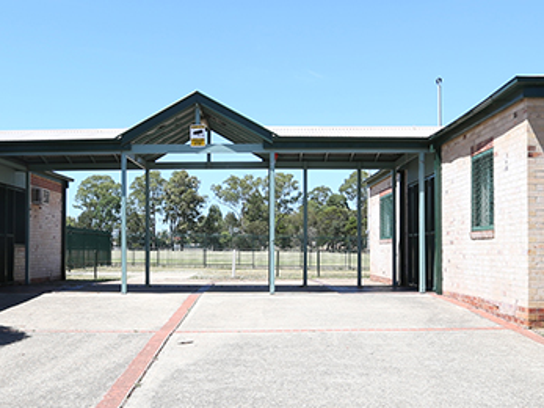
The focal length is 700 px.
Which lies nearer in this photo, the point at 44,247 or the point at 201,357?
the point at 201,357

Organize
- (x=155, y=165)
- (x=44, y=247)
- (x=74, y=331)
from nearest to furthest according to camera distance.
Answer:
(x=74, y=331) → (x=155, y=165) → (x=44, y=247)

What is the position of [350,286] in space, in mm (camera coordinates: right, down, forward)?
(1894, 1975, 16638)

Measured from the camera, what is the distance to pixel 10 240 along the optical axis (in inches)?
666

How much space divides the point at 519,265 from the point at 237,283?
33.0 ft

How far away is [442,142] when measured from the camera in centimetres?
1336

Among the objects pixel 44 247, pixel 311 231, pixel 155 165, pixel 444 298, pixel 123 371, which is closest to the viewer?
pixel 123 371

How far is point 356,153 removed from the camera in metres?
14.3

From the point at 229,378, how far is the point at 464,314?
17.2ft

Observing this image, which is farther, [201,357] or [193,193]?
[193,193]

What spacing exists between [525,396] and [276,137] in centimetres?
838

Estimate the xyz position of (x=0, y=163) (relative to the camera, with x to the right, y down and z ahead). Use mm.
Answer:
(-6022, -894, 16076)

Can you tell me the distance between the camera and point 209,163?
590 inches

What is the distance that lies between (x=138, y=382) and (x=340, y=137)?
7.94 metres

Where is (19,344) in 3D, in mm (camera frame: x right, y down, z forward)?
(-2977, 1665, 8525)

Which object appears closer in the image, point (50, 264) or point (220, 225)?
point (50, 264)

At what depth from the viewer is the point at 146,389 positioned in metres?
6.21

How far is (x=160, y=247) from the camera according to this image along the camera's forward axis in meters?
34.2

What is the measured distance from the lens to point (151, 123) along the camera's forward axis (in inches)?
525

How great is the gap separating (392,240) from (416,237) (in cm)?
114

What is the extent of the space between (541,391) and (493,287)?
4.74 m

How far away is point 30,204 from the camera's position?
57.6 ft

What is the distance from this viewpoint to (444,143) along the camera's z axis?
43.7 feet
